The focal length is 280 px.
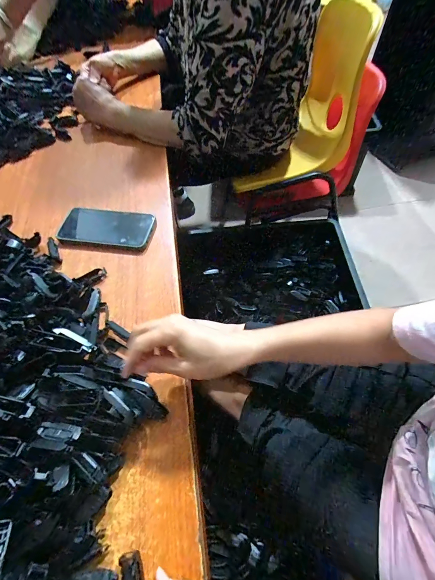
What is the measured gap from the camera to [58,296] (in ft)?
1.28

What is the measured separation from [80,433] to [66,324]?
0.490ft

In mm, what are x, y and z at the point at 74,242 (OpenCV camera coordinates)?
(-250, -83, 492)

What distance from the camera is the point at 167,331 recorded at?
0.27m

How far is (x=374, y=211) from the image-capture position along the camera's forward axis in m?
1.27

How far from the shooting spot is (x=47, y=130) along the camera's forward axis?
673 mm

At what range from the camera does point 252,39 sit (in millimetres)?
531

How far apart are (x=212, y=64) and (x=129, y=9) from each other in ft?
3.62

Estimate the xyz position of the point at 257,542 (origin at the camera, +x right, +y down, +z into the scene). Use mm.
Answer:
(78, 492, 545)

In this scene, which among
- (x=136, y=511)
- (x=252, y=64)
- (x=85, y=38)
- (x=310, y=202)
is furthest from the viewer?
(x=85, y=38)

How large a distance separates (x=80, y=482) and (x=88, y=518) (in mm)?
32

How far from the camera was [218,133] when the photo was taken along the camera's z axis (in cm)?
59.8

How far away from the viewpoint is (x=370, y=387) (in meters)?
0.42

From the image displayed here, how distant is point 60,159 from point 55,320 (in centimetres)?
42.4

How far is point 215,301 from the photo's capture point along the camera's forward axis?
85.8cm

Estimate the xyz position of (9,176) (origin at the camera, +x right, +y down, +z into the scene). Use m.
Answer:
(-0.445, -0.242, 0.604)

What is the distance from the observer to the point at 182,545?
10.35 inches

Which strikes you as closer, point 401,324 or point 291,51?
point 401,324

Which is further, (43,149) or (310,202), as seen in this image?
(310,202)

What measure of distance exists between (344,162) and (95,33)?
0.95m

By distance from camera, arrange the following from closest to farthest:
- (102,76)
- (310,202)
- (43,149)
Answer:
(43,149)
(102,76)
(310,202)

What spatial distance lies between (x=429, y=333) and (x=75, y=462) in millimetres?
379
